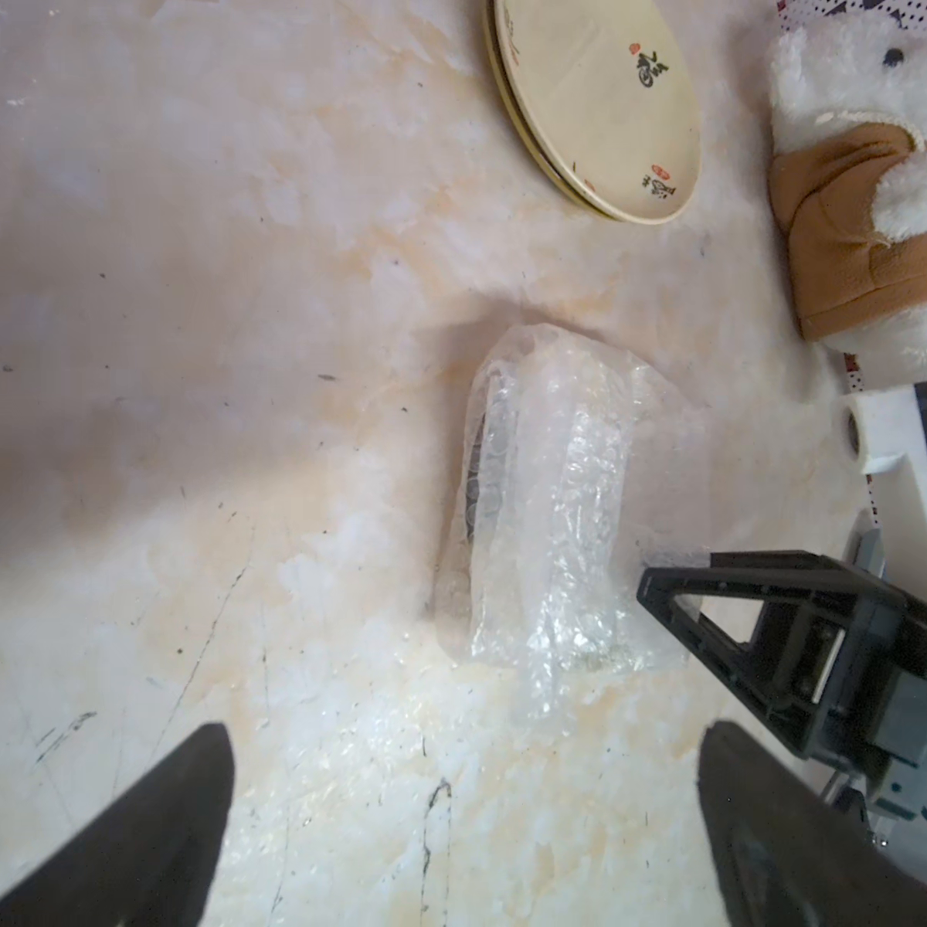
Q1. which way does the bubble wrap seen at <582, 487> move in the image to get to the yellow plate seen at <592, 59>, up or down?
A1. up

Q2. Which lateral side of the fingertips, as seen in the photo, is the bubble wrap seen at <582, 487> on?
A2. right

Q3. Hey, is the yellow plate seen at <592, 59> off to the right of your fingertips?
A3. yes

